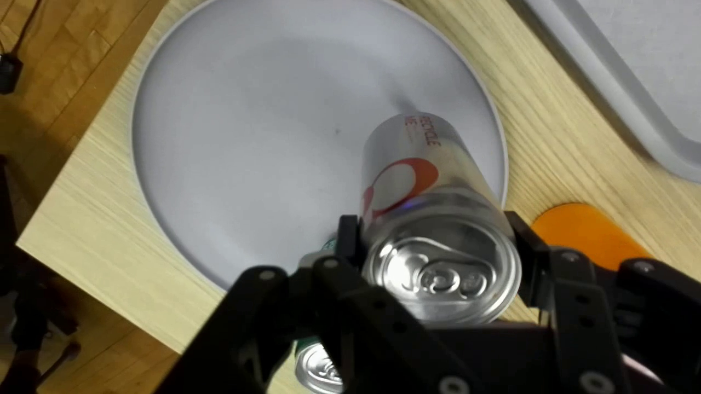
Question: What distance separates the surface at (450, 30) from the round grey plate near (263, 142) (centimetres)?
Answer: Around 14.4 cm

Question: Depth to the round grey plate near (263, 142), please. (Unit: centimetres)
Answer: Around 28.4 cm

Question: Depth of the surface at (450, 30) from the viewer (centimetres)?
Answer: Around 23.8 cm

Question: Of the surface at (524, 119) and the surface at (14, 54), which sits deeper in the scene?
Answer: The surface at (14, 54)

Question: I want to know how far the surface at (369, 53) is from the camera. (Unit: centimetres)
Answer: Around 24.5 cm

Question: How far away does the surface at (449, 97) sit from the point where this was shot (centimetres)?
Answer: Around 25.0 cm

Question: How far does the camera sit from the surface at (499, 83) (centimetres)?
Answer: Around 24.9 cm

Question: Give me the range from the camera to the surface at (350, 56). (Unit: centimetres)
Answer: Around 24.8 cm

